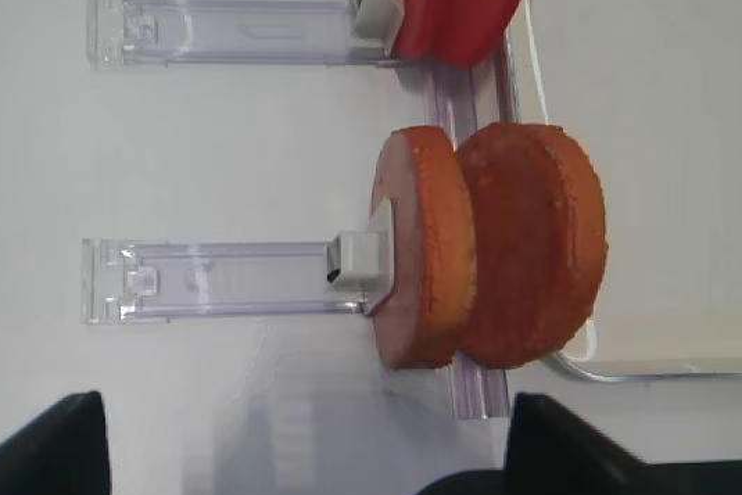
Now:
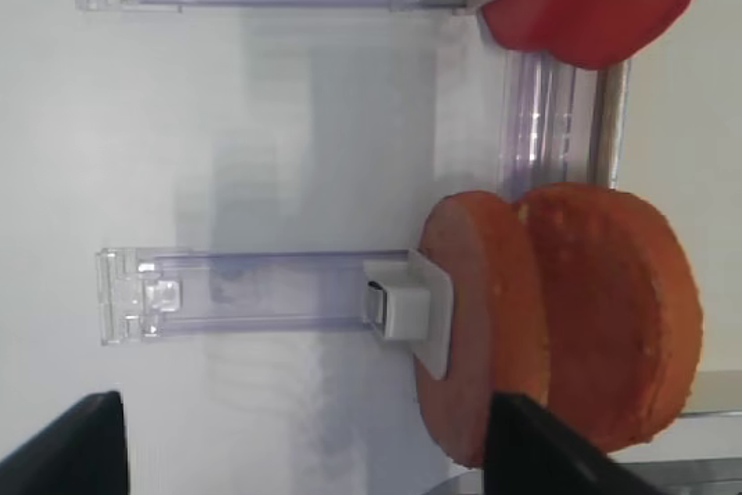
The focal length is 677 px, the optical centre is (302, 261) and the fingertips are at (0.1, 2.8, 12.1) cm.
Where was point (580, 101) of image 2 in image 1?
[484, 116]
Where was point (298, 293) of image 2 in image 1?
[266, 282]
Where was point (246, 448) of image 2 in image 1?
[222, 443]
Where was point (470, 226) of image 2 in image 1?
[405, 145]
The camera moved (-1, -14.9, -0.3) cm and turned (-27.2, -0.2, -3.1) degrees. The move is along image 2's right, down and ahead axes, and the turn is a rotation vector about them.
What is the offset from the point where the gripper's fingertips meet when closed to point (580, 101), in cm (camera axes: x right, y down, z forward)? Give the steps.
Same point in image 1: (484, 116)
Lens distortion: small
With the camera's turn undone = (484, 116) rotated by (27.2, 0.2, 3.1) degrees = (554, -278)
Parallax in y = -278 - 101 = -379 px
Pixels from centre = -278 - 261 = -539 px
Depth = (focal length · move down - pixels from centre · move ahead) / parallax = (677 · (-14.9) - (-539) · (-0.3)) / (-379) = (-10087.3 - 161.7) / (-379) = -10249 / (-379) = 27.0 cm
Right of the camera = (x - centre x) · depth / focal length = (580 - 302) · 27.0 / 677 = 11.1 cm
Down from the camera = (y - centre y) · depth / focal length = (101 - 261) · 27.0 / 677 = -6.4 cm
Offset = (right, down, depth) - fingertips = (11.1, -6.4, 27.0) - (0.1, 2.8, 12.1) = (11.0, -9.2, 14.9) cm
Between the fingers? no
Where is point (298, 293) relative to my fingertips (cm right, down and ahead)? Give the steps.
Same point in image 1: (266, 282)
Lens distortion: small
With the camera's turn undone = (266, 282) rotated by (27.2, 0.2, 3.1) degrees = (273, -63)
Parallax in y = -63 - 293 = -356 px
Pixels from centre = -63 - 261 = -324 px
Depth = (focal length · move down - pixels from centre · move ahead) / parallax = (677 · (-14.9) - (-324) · (-0.3)) / (-356) = (-10087.3 - 97.2) / (-356) = -10184.5 / (-356) = 28.6 cm
Right of the camera = (x - centre x) · depth / focal length = (298 - 302) · 28.6 / 677 = -0.2 cm
Down from the camera = (y - centre y) · depth / focal length = (293 - 261) · 28.6 / 677 = 1.4 cm
Offset = (right, down, depth) - fingertips = (-0.2, 1.4, 28.6) - (0.1, 2.8, 12.1) = (-0.3, -1.4, 16.5) cm
Between the fingers? no
